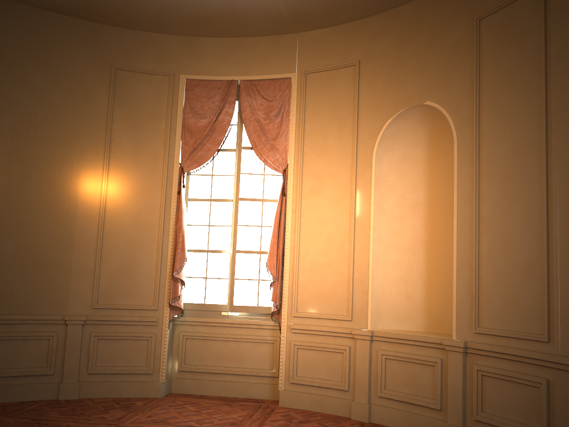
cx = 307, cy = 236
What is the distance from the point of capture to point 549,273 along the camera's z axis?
11.9ft

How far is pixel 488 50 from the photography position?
4328mm

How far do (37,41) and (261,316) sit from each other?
13.0 ft

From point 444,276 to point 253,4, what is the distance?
3482 mm

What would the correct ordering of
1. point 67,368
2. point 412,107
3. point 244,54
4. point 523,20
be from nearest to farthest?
point 523,20, point 412,107, point 67,368, point 244,54

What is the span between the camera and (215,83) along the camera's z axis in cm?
593

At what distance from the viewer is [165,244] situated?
18.7ft

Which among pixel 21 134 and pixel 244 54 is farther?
pixel 244 54

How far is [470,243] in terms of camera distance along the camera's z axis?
4.30m

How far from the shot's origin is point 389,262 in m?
5.19

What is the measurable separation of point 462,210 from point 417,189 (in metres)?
0.94

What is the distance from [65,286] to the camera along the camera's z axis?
539cm

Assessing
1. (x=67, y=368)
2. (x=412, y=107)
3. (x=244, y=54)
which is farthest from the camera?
(x=244, y=54)

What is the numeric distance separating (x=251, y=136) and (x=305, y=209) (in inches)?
44.3

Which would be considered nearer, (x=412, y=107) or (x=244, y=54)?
(x=412, y=107)

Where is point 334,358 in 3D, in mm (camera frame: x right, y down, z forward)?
(283, 1280, 5168)

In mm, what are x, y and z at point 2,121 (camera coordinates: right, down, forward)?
(-3221, -1212, 5208)

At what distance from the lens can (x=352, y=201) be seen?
5242mm

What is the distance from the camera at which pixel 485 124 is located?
169 inches

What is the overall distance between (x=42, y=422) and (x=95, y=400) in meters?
0.91

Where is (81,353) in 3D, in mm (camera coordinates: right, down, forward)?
(-2470, 1283, 5403)

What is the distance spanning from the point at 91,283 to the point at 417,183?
12.3ft
